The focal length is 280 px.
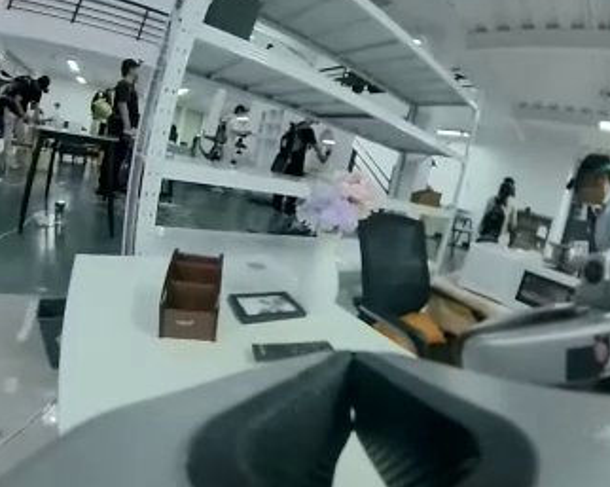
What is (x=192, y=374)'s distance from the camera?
430 millimetres

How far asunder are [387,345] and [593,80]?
380.4 centimetres

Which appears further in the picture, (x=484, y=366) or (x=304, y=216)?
(x=304, y=216)

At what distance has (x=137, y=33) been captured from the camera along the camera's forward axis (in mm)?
4322

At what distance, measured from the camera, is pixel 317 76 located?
966 millimetres

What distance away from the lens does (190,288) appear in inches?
20.69

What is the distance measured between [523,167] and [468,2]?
347.5cm

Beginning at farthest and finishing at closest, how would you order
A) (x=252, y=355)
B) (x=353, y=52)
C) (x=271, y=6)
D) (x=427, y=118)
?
(x=427, y=118)
(x=353, y=52)
(x=271, y=6)
(x=252, y=355)

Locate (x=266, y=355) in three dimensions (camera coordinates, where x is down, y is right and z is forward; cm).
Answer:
(19.3, -6.8, 48.5)

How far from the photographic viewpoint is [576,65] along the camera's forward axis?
1.828 metres

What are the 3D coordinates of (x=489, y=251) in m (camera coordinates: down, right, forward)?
(0.058, 0.954, 1.309)

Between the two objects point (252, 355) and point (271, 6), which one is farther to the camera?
point (271, 6)

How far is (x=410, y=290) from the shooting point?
4.244 ft

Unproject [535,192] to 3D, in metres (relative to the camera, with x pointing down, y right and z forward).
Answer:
(-0.815, 3.981, 3.979)

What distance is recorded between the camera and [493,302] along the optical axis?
1258 mm

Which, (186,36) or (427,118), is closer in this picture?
(186,36)

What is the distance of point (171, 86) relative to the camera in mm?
716

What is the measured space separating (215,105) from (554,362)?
6.363 meters

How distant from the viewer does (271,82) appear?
1179mm

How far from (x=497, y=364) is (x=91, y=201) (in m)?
3.664

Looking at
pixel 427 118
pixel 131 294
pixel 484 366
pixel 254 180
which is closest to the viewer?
pixel 484 366

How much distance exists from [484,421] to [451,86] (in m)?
1.983

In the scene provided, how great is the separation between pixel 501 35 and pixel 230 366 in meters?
3.274
